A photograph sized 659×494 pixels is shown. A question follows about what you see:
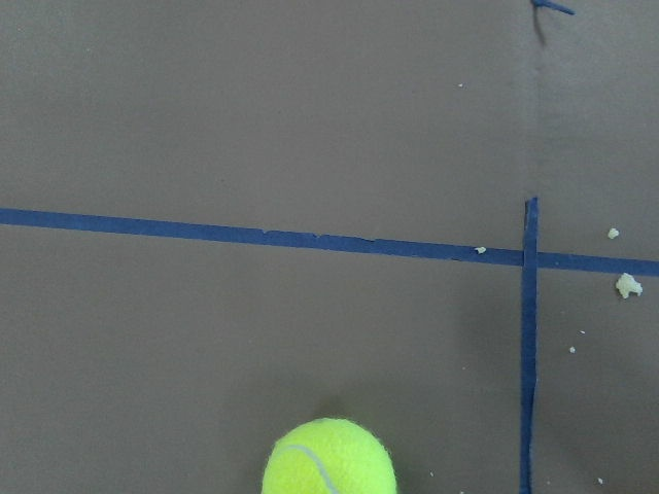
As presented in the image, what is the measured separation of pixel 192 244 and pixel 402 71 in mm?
177

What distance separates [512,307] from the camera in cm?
29.9

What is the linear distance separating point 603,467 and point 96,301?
325 millimetres

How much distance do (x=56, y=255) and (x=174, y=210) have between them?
0.256 ft

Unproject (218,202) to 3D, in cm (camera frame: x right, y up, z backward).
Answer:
(-7.0, 3.0, -30.4)

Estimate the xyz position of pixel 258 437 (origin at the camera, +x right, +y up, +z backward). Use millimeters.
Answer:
(-42, -113, -286)

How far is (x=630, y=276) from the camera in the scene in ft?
0.99

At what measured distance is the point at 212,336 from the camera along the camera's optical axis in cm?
29.3

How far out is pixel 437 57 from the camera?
0.32 m

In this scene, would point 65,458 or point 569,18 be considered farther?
point 569,18

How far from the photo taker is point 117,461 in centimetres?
28.3

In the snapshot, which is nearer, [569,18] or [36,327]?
[36,327]

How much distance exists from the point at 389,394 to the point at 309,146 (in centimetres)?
16.4

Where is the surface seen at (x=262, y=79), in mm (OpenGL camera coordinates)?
(-44, 111, -314)

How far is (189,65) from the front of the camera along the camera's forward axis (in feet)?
1.03

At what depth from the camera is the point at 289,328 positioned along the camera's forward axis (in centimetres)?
29.5

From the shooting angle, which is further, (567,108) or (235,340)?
(567,108)

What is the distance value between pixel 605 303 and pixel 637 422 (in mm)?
74

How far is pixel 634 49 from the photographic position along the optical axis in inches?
12.67

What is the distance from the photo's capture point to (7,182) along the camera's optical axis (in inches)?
11.90

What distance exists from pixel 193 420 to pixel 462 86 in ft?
0.89
